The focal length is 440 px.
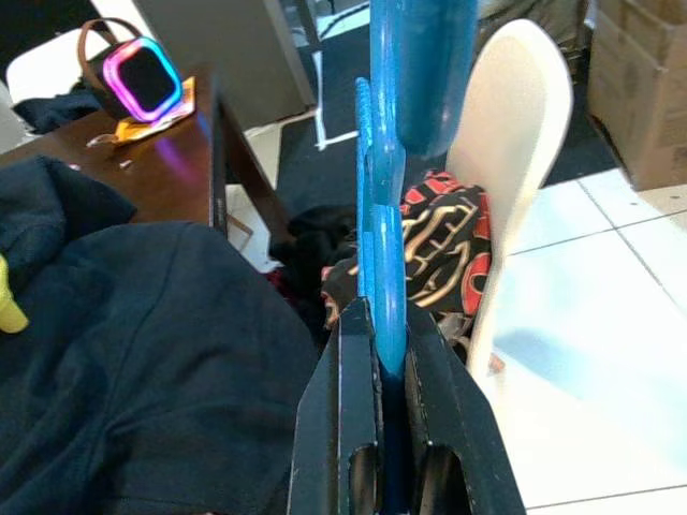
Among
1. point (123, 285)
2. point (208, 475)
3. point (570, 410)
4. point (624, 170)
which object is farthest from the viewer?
point (624, 170)

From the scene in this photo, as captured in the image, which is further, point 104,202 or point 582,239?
point 582,239

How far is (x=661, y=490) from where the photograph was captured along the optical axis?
707 millimetres

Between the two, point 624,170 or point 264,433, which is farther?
point 624,170

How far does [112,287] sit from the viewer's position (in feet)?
0.98

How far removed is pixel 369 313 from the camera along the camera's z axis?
0.09 meters

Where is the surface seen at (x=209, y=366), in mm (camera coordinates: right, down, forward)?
(-75, 66, 247)

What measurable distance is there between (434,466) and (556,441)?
2.908ft

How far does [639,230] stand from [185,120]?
1035mm

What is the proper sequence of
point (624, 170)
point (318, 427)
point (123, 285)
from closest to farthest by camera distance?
point (318, 427) → point (123, 285) → point (624, 170)

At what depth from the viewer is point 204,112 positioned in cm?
54.5

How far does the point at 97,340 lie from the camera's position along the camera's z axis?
0.26 meters

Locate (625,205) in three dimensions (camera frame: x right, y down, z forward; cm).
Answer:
(71.7, -11.3, 109.6)

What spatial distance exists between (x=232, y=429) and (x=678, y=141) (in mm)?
1199

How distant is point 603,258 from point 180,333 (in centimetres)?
103.6

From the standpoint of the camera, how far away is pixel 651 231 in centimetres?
102.0

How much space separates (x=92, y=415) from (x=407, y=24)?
23.9 cm

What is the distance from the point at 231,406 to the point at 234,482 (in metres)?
0.04

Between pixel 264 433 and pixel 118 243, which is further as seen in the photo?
pixel 118 243

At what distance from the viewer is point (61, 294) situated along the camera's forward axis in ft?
0.91

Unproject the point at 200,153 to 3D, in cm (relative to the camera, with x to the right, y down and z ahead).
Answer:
(-15.2, -10.3, 46.6)

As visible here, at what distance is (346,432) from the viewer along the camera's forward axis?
0.06 meters

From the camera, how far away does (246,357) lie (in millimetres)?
263
